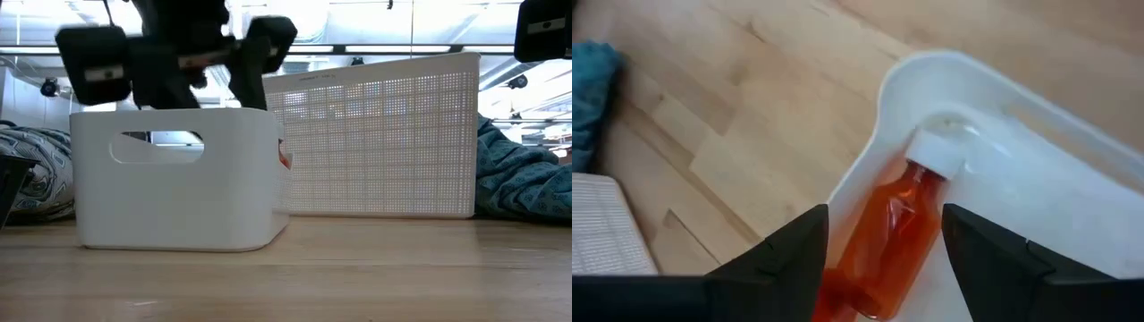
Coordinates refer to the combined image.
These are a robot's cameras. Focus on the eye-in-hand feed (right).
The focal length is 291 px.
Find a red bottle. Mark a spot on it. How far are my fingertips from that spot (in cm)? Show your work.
Where the fingertips would meet: pixel (887, 214), depth: about 11.0 cm
Red bottle: pixel (889, 232), depth: about 15.8 cm
Forward = object depth - fingertip depth = 15.8 - 11.0 = 4.8 cm
Right of the fingertips: about 0.6 cm
Down from the fingertips: about 1.8 cm
Total distance = sqrt(forward^2 + right^2 + down^2) = sqrt(4.8^2 + 0.6^2 + 1.8^2) = 5.2 cm
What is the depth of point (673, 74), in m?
0.28
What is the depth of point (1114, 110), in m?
0.15
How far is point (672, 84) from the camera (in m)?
0.28
